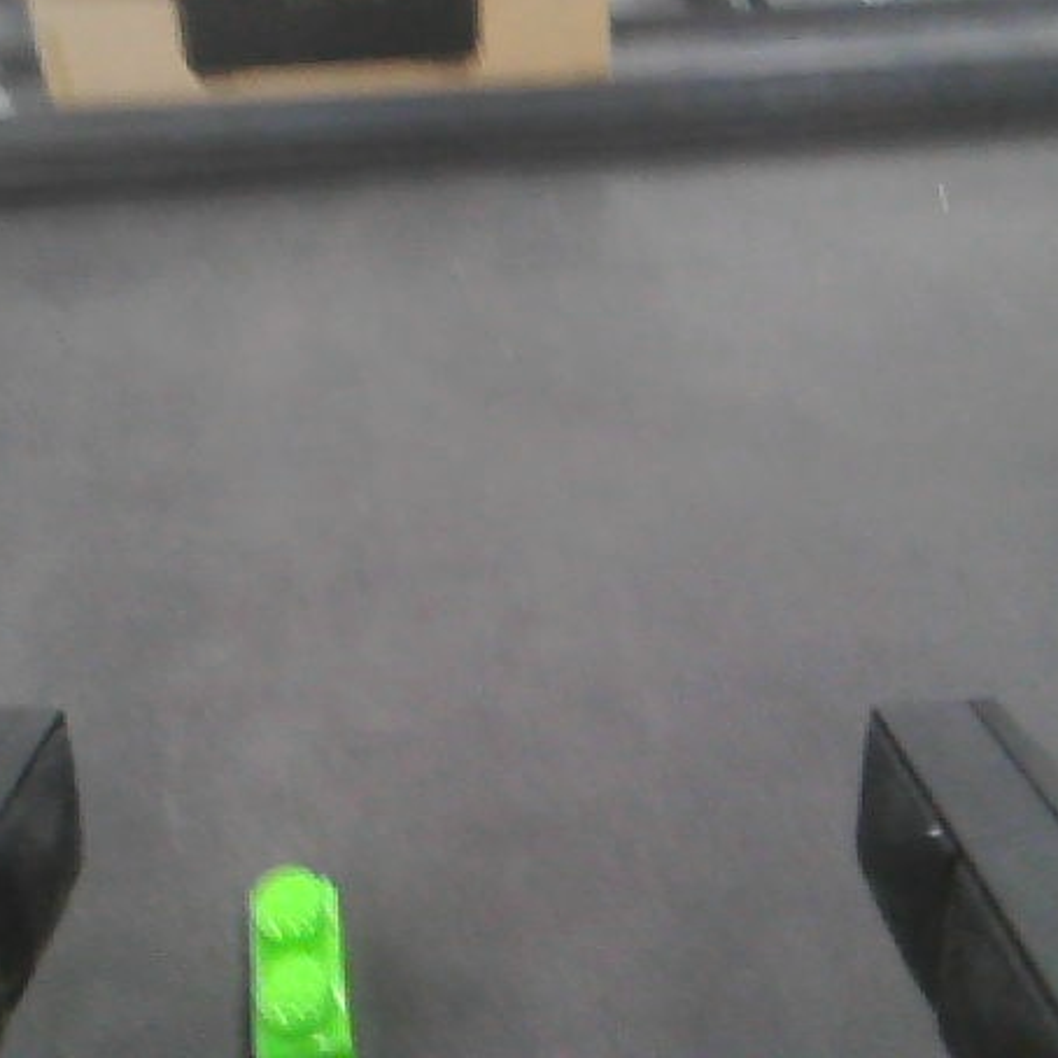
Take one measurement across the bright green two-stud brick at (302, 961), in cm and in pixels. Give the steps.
Physical size ≈ 3.6 cm
Edge pixels: (248, 961), (348, 961)
Size in the image = 348 − 248 = 100 px
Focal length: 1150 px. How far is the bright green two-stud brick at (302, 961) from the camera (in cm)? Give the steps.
Distance = focal length × physical size / size in the image = 1150 × 3.6 / 100 = 41.4 cm
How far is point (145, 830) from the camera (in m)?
0.498
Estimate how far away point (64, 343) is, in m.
0.820
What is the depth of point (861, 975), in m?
0.439
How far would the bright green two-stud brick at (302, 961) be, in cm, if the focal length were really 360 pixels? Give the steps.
Distance = focal length × physical size / size in the image = 360 × 3.6 / 100 = 13.0 cm
